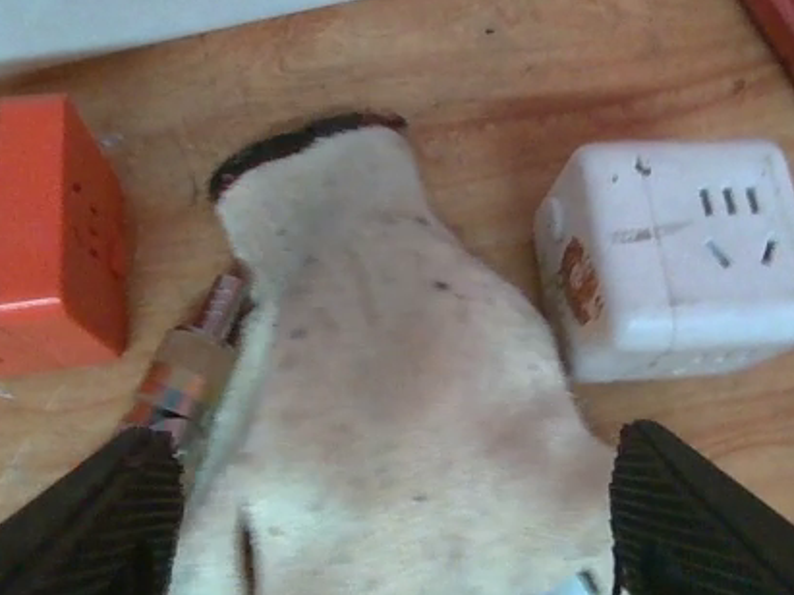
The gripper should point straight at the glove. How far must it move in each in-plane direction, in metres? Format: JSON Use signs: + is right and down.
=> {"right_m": 0.001, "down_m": 0.061}
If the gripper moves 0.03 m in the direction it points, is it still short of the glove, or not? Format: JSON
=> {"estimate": true}
